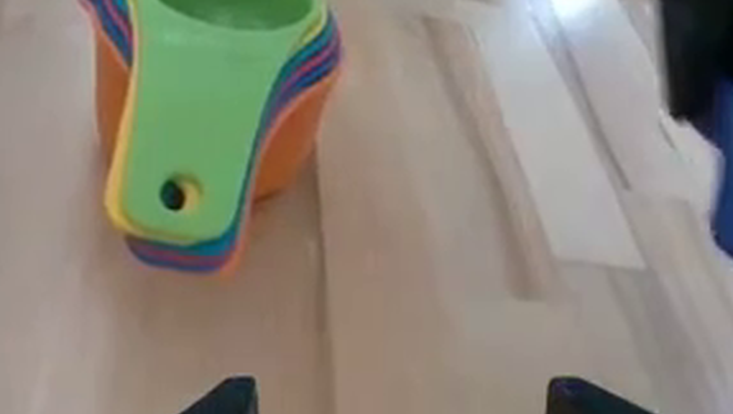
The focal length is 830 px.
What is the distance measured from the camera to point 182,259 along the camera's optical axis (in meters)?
0.22

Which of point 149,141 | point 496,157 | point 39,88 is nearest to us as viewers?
point 149,141

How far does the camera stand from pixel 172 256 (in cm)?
21.6

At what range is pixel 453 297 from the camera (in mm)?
294

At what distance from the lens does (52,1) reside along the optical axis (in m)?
0.37

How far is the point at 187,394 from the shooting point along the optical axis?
233mm

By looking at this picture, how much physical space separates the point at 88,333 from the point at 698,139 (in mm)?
326

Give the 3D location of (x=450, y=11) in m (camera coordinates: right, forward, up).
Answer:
(0.045, 0.464, 0.106)

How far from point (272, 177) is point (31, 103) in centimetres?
9.7

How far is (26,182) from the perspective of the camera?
0.911 feet

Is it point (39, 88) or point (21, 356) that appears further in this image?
point (39, 88)

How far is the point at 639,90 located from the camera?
1.504ft

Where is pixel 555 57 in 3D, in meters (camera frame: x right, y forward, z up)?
(0.102, 0.459, 0.080)

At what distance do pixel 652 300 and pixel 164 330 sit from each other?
0.19 metres

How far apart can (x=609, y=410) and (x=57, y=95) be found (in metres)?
0.28

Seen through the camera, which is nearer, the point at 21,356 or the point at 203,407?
the point at 203,407

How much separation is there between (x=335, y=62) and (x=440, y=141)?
9.8 centimetres

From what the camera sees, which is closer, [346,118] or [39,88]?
[39,88]

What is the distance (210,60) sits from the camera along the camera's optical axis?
24.4 cm

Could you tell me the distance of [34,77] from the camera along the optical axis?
1.057 feet

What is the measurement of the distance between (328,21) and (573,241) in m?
0.14

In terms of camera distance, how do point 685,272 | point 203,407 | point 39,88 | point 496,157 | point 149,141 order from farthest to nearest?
point 496,157, point 685,272, point 39,88, point 149,141, point 203,407

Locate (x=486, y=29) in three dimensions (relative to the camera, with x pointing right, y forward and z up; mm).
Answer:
(64, 460, 95)
